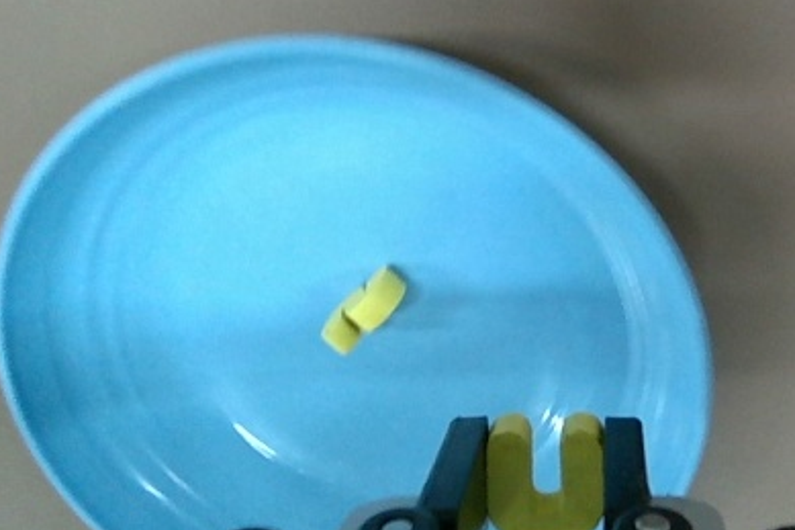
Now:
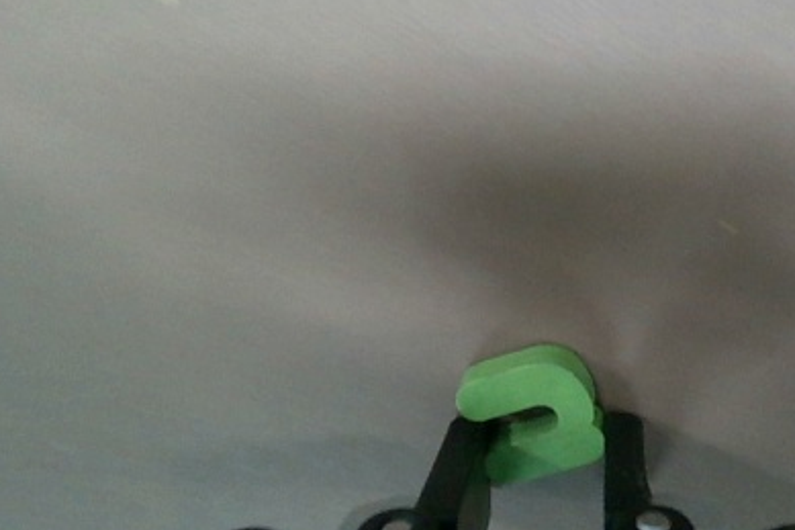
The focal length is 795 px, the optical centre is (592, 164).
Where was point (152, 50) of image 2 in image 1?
out of view
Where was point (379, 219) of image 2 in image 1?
out of view
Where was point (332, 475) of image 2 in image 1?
out of view
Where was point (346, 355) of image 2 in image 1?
out of view
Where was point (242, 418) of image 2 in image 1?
out of view
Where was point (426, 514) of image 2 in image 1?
on the gripper
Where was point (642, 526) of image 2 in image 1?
on the gripper
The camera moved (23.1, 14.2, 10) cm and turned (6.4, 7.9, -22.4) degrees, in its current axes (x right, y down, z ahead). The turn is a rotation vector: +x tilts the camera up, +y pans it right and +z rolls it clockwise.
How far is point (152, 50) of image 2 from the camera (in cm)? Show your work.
In image 1: out of view, so can't triangulate
Depth by eye ≈ 13.9 cm
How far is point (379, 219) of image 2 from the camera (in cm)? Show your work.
In image 1: out of view, so can't triangulate
Depth by eye ≈ 14.6 cm
